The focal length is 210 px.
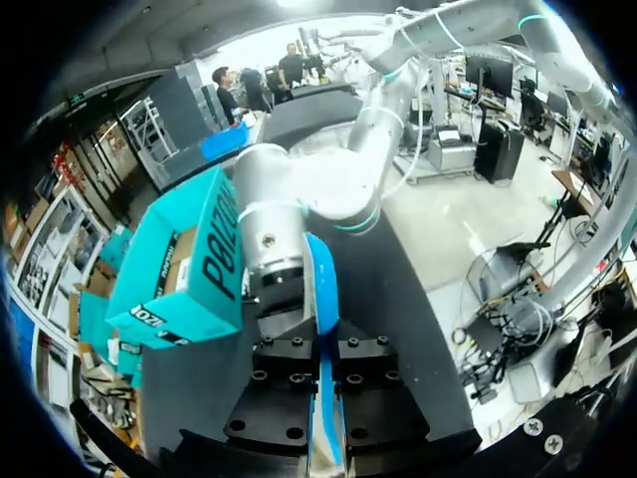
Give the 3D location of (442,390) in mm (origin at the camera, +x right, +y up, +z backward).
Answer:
(175, -217, -220)

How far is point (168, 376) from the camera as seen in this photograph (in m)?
0.29

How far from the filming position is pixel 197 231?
1.023 ft

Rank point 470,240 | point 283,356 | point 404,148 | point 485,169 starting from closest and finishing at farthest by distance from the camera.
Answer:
point 283,356, point 470,240, point 485,169, point 404,148

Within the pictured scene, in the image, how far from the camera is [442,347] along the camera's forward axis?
10.40 inches

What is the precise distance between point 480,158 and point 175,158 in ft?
8.45

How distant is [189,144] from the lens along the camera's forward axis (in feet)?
4.35

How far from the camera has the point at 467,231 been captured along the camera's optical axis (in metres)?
1.23

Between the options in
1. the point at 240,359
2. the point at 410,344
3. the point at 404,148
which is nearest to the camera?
the point at 410,344

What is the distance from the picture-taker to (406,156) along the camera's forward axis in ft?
5.95

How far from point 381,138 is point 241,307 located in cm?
40.3

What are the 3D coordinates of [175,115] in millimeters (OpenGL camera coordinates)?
(-1190, 1038, -1118)

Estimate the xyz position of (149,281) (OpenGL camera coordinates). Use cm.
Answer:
(-46.0, -9.6, -40.6)

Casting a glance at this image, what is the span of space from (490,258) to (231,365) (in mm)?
1048

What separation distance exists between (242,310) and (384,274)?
0.28 meters

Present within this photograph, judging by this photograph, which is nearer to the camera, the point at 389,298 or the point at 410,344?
the point at 410,344

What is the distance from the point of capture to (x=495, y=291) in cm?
70.1

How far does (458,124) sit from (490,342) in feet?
6.62

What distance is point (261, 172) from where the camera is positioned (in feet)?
0.89

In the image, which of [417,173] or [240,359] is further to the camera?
[417,173]

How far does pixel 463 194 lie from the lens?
146.5 centimetres

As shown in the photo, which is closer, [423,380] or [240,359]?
[423,380]

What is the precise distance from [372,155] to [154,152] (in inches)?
171.82
